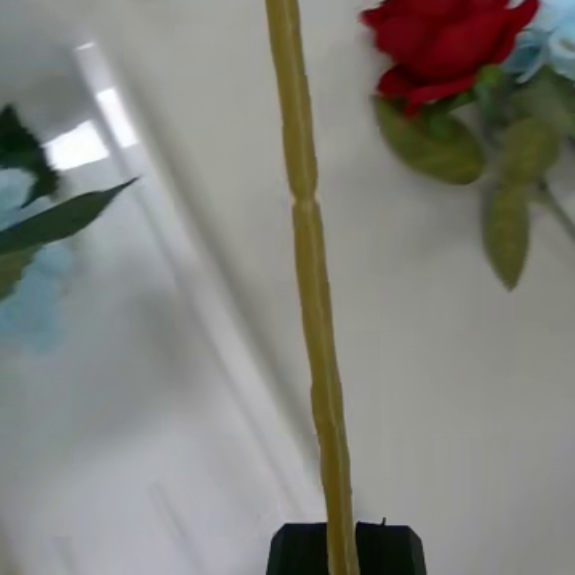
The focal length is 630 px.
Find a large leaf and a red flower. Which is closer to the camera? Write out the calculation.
Large leaf: pixel (457, 156), depth ≈ 36.0 cm
Red flower: pixel (438, 34), depth ≈ 30.9 cm
Depths: 30.9 < 36.0
Answer: red flower
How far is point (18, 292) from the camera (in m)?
0.307
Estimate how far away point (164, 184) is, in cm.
33.9
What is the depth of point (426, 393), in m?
0.349
